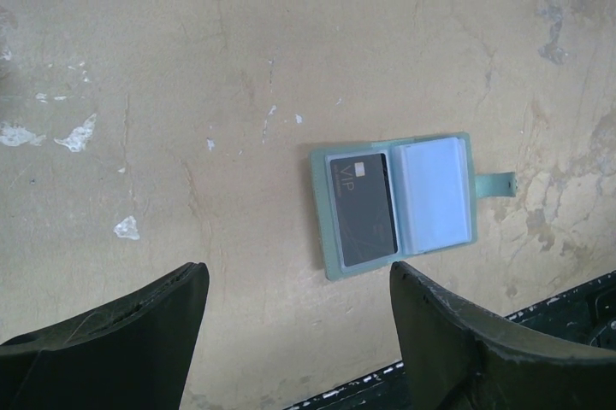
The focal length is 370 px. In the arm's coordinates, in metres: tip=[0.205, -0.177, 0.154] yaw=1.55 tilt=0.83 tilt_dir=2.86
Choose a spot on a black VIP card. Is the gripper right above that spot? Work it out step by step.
Black VIP card: pixel (360, 181)
Going straight down, the gripper lands at: (254, 234)
Error right in the image: about 0.082 m
Error up in the image: about 0.042 m
Image right, in the arm's axes = (cos(yaw), sin(yaw)) = (cos(1.55), sin(1.55)) = (0.021, 1.000)
Image up, in the arm's axes = (-sin(yaw), cos(yaw)) = (-1.000, 0.021)
Move = error right * image right + error up * image up = 0.082 * (0.021, 1.000) + 0.042 * (-1.000, 0.021) = (-0.040, 0.083) m
Target = tip + move = (0.205, -0.177) + (-0.040, 0.083) = (0.165, -0.094) m
Length of the move = sqrt((-0.040)^2 + 0.083^2) = 0.092 m
Lined up (within 0.02 m)? 0.092 >= 0.02, so no
